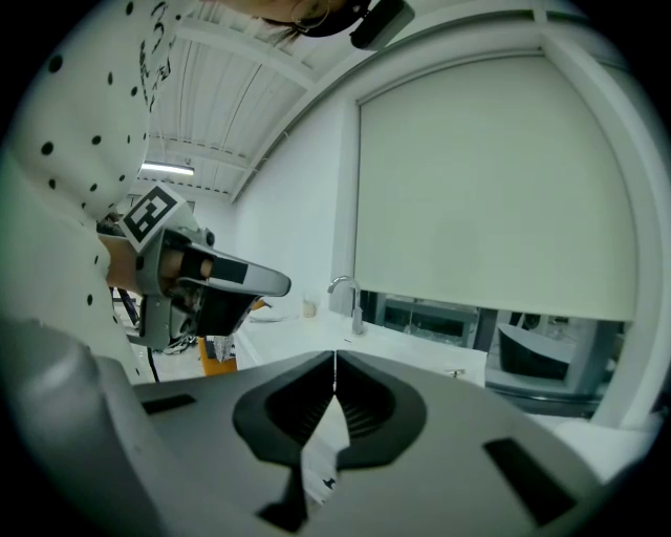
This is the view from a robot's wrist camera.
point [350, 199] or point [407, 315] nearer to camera Point [350, 199].
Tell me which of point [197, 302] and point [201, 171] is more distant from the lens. Point [201, 171].
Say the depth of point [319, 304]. 952 mm.
